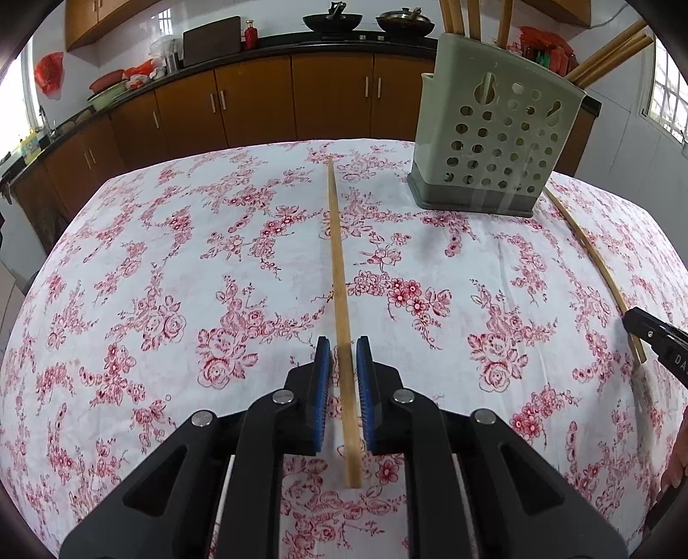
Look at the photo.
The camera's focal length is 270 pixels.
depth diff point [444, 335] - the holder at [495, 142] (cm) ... -2.1
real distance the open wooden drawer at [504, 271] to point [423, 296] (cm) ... open wooden drawer not visible
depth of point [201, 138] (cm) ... 113.2
